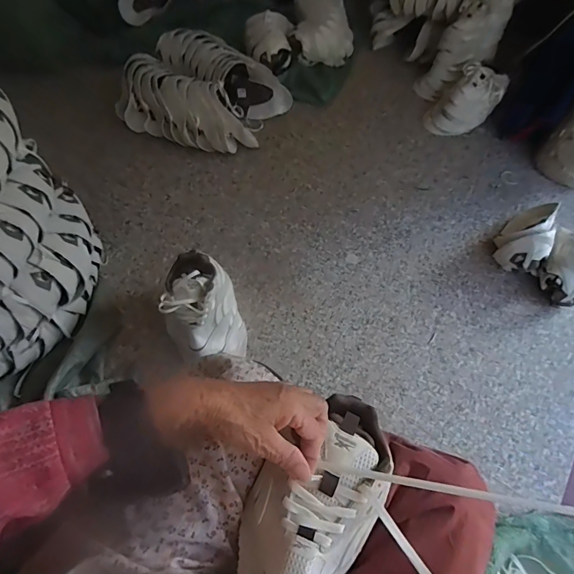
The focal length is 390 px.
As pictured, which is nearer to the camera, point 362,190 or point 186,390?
point 186,390

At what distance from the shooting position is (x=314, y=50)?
1335 millimetres

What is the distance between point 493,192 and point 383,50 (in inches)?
29.37

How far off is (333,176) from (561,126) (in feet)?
2.149

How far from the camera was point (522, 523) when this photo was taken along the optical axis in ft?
2.439

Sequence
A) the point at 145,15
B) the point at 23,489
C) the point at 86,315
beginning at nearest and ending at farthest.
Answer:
the point at 23,489, the point at 86,315, the point at 145,15

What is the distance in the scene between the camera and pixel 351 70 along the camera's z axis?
4.702 ft

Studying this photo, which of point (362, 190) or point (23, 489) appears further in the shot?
point (362, 190)

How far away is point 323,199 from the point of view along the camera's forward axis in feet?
3.699

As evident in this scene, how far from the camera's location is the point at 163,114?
3.773 feet

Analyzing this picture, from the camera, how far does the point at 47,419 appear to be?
283mm

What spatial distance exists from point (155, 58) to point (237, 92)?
10.60 inches

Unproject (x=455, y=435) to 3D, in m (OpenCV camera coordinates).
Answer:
(0.359, 0.317, 0.828)

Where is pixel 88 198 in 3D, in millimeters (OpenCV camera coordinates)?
(-551, -245, 1077)

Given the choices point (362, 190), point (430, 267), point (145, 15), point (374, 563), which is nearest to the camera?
point (374, 563)

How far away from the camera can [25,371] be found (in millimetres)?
836

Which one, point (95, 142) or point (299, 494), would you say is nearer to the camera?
point (299, 494)

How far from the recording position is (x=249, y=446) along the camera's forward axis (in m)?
0.325

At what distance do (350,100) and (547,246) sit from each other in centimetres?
79.9

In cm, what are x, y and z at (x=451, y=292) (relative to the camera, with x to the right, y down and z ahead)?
(42.0, 1.4, 99.4)

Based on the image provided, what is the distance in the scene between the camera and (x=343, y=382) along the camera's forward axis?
2.860ft

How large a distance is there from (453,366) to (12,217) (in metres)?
0.931

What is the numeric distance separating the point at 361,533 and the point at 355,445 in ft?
0.266
